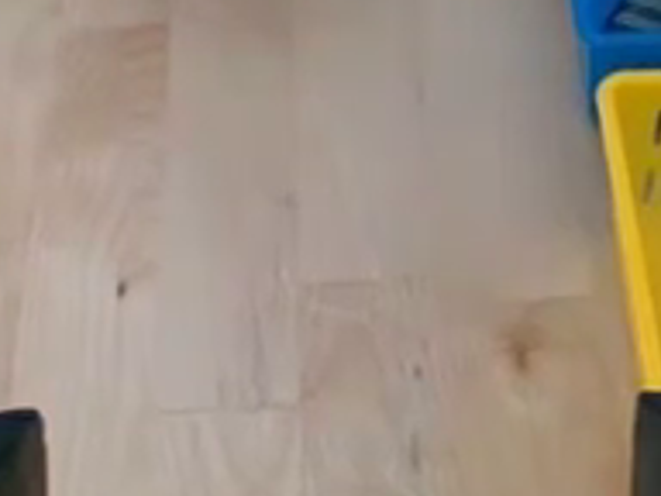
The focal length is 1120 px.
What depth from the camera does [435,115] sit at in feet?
1.333

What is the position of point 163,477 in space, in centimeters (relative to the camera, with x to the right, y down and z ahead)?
(-5.1, 6.9, 33.3)

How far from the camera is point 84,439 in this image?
1.121 feet

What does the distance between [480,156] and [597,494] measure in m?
0.126

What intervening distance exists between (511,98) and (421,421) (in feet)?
0.435

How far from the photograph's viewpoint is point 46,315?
0.367 m

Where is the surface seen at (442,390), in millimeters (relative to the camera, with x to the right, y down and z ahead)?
(33, 43, 346)

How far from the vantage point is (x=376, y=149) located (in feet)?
1.311

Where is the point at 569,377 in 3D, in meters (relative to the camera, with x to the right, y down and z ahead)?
(0.071, 0.039, 0.346)

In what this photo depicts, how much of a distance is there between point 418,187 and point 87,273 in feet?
0.384

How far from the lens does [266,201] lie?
389mm

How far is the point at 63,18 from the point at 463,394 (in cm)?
22.6

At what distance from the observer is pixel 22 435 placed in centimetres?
9.5

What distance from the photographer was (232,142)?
1.326ft

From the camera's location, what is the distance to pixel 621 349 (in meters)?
0.351

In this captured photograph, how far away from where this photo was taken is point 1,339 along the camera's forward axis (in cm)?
36.2
